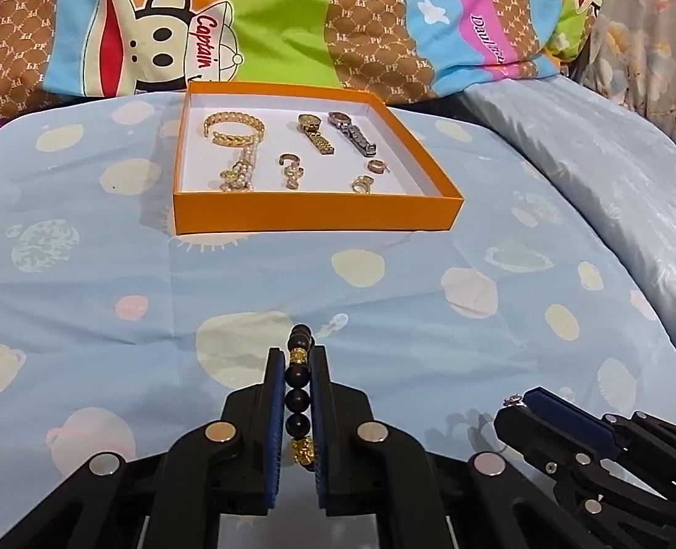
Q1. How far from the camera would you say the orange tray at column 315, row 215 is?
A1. 24.7cm.

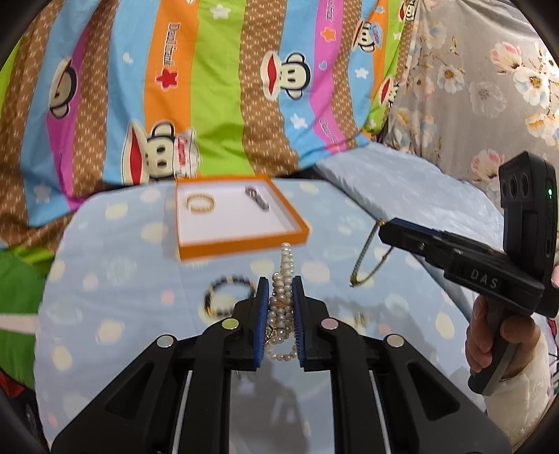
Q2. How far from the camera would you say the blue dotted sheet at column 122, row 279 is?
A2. 23.3cm.

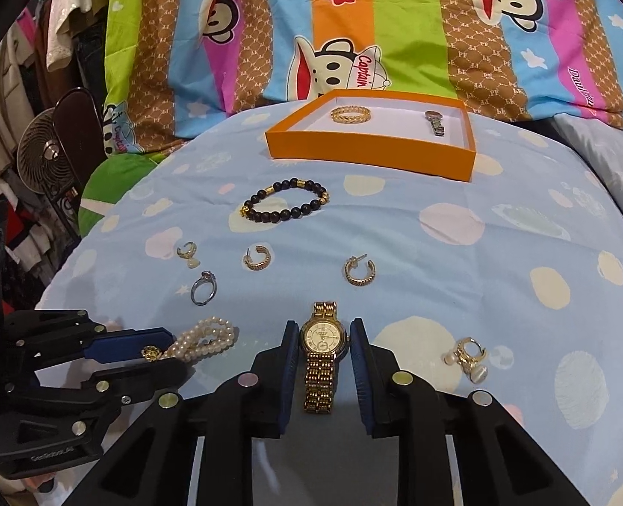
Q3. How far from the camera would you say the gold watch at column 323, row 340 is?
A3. 11.6cm.

